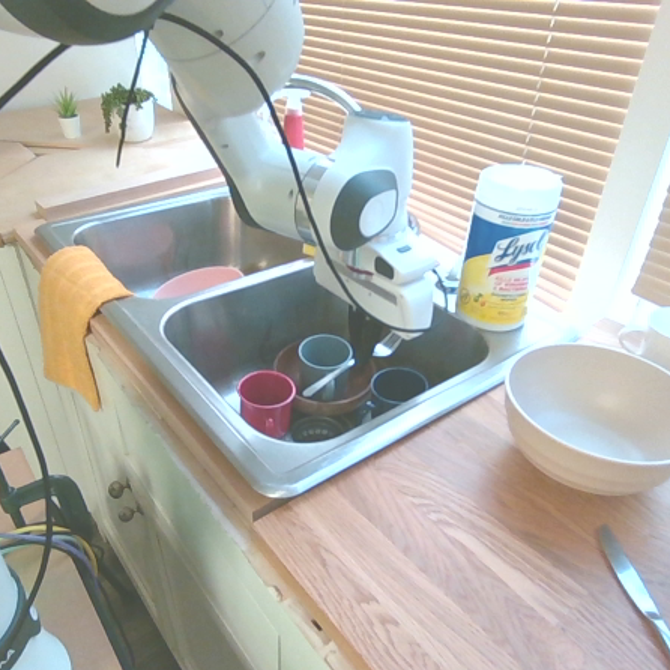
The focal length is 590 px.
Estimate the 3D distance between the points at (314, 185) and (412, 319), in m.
0.21
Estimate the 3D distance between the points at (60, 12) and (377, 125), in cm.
41.6
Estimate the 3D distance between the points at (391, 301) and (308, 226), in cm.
17.1
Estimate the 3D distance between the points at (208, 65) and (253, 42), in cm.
3.5
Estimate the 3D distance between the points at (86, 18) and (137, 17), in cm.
2.7
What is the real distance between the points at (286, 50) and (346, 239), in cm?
21.9
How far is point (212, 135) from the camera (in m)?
0.58
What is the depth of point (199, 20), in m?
0.39
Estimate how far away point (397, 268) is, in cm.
68.9
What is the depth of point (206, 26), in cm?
39.3
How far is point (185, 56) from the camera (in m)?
0.42
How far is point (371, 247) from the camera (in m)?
0.70
